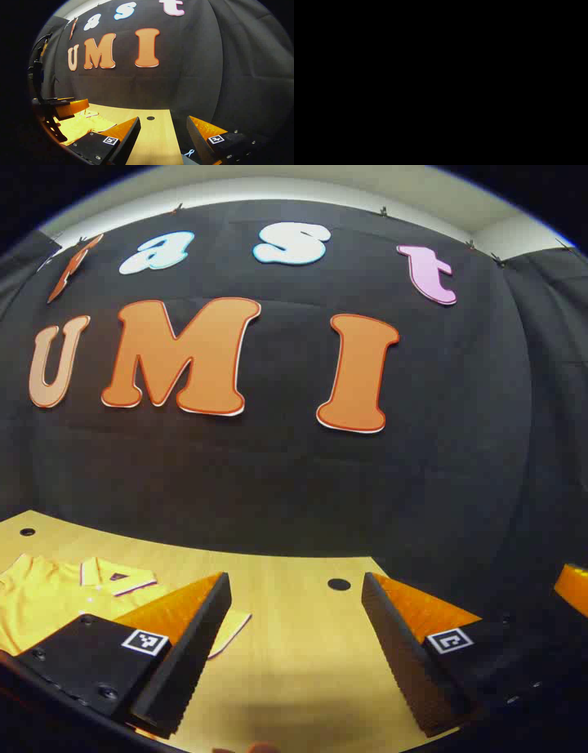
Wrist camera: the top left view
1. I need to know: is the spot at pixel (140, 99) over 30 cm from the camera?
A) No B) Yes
B
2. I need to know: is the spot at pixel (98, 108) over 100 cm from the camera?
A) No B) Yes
A
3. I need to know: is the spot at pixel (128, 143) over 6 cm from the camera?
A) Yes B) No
A
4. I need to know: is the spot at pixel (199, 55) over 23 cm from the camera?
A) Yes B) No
A
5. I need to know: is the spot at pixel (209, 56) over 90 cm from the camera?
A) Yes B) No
B
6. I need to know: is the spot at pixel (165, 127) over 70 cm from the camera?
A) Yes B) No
B
